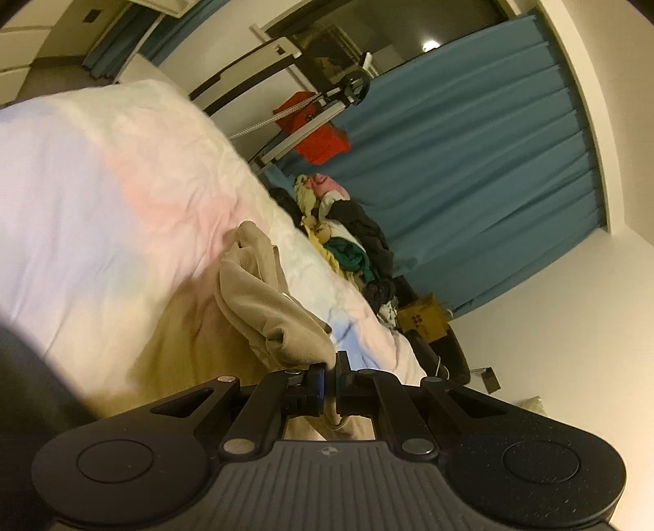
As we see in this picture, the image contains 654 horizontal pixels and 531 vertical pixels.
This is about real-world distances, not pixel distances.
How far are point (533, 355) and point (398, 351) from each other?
1.24 meters

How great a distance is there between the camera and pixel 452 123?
4.709 feet

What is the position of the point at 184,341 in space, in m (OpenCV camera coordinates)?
(-0.157, 0.063, 0.295)

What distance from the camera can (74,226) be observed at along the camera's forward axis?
210mm

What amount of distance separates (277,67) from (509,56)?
1.36 m

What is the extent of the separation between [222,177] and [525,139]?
5.948 ft

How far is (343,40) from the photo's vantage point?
1.35 metres

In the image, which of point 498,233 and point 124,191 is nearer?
point 124,191

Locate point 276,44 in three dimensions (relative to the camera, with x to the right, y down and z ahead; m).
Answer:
(-0.237, -1.048, 1.007)

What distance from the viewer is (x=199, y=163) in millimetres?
457

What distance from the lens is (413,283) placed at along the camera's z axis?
6.542ft

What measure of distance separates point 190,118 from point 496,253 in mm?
1991

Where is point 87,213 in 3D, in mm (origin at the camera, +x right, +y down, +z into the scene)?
(-248, -71, 229)

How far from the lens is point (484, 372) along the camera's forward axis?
169.6cm

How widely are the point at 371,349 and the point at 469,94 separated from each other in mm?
1514

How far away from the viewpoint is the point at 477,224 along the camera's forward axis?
5.617 ft

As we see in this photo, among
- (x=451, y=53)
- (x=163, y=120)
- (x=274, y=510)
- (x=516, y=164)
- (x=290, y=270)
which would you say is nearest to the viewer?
(x=274, y=510)

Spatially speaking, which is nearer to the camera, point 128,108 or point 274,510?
point 274,510

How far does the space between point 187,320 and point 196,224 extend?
0.15 m

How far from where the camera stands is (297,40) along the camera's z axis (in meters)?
1.34

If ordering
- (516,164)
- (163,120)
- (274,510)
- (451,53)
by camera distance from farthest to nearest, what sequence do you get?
(516,164), (451,53), (163,120), (274,510)

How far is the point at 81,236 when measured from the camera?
0.709 ft
